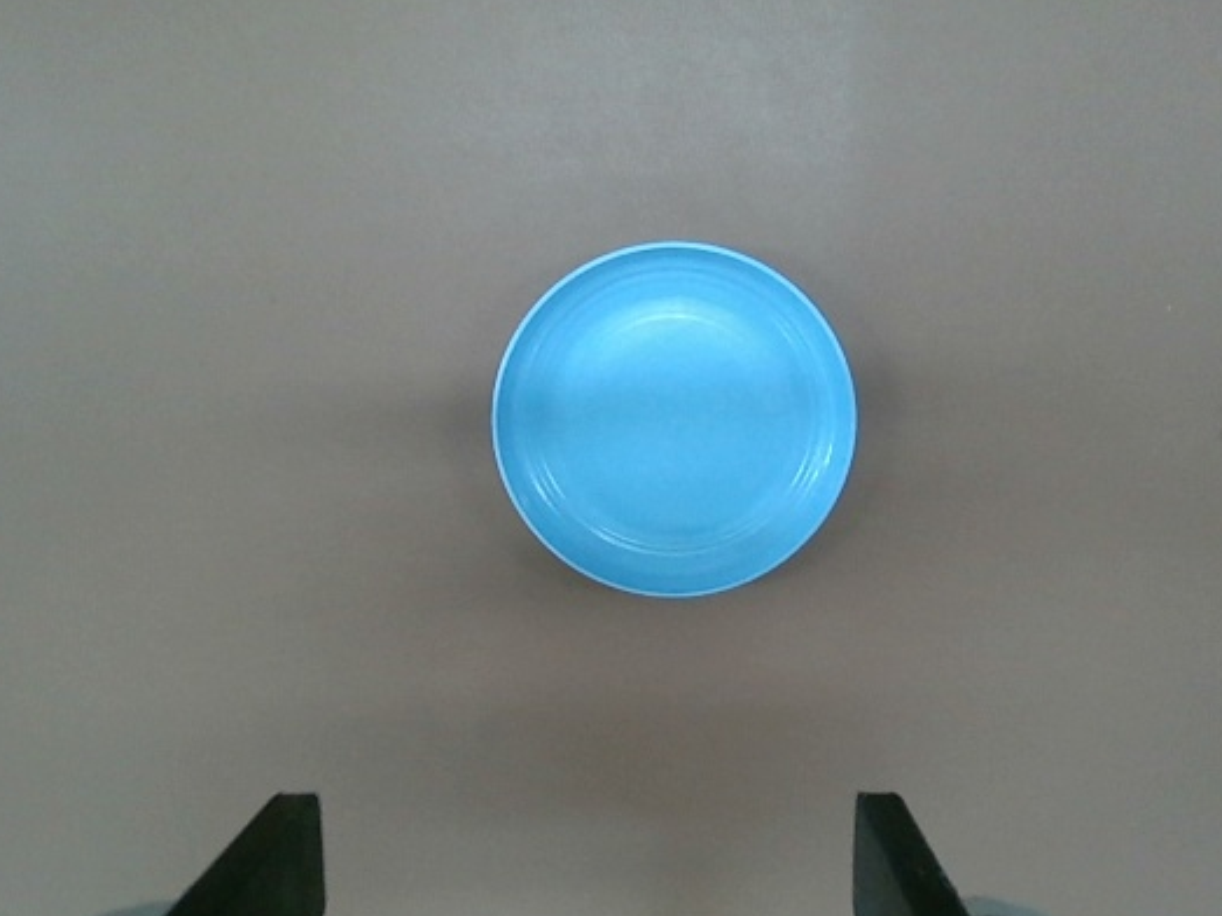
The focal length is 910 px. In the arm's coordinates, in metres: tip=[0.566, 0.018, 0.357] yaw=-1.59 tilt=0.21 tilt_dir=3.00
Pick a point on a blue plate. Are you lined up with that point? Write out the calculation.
Blue plate: pixel (676, 421)
Where the gripper would land: (643, 396)
Offset right in the image: about 0.018 m
Offset up in the image: about -0.015 m
Image right, in the arm's axes = (cos(yaw), sin(yaw)) = (cos(-1.59), sin(-1.59)) = (-0.019, -1.000)
Image up, in the arm's axes = (-sin(yaw), cos(yaw)) = (1.000, -0.019)
Move = offset right * image right + offset up * image up = 0.018 * (-0.019, -1.000) + (-0.015) * (1.000, -0.019) = (-0.015, -0.018) m
Goal = tip + move = (0.566, 0.018) + (-0.015, -0.018) = (0.551, 0.000) m
Distance to move = sqrt((-0.015)^2 + (-0.018)^2) = 0.023 m
Lined up (within 0.02 m)? 0.023 >= 0.02, so no
